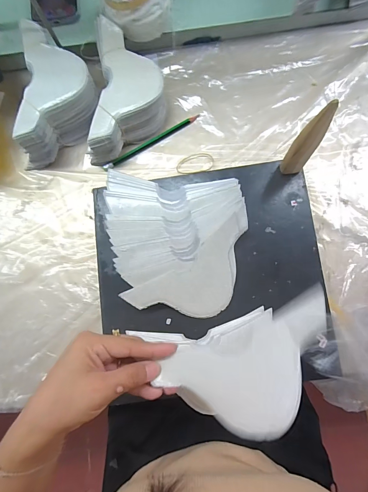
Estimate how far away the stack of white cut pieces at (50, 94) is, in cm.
43.9
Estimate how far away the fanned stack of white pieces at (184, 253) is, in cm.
39.4
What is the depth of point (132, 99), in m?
0.406
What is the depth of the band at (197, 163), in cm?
44.8
